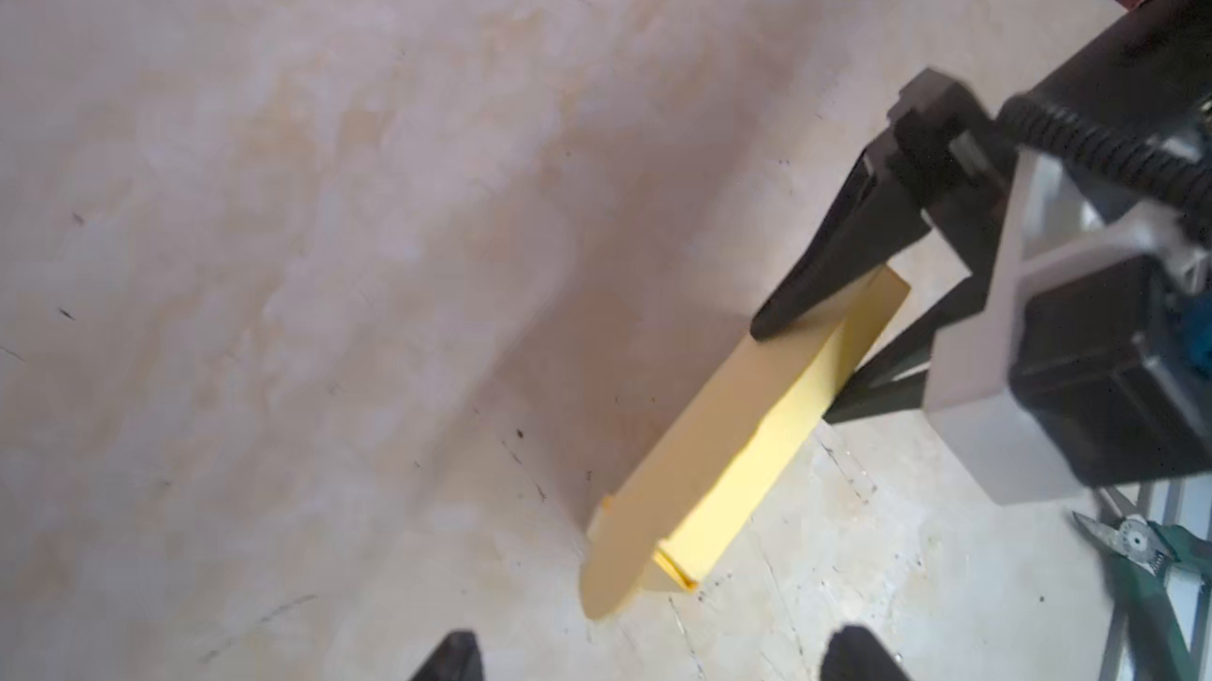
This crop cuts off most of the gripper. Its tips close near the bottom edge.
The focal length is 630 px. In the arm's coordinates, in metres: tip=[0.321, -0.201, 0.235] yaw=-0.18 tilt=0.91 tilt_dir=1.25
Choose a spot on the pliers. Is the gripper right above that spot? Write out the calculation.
Pliers: pixel (1145, 549)
Going straight down, the gripper lands at: (569, 637)
Gap right in the image ≈ 0.324 m
Gap up in the image ≈ 0.038 m
Image right, in the arm's axes = (cos(yaw), sin(yaw)) = (cos(-0.18), sin(-0.18)) = (0.984, -0.179)
Image up, in the arm's axes = (-sin(yaw), cos(yaw)) = (0.179, 0.984)
Move = gap right × image right + gap up × image up = 0.324 × (0.984, -0.179) + 0.038 × (0.179, 0.984) = (0.326, -0.021) m
Target = tip + move = (0.321, -0.201) + (0.326, -0.021) = (0.647, -0.222) m
Length of the move = √(0.326² + (-0.021)²) = 0.327 m
Lined up (within 0.02 m)? 0.327 ≥ 0.02, so no
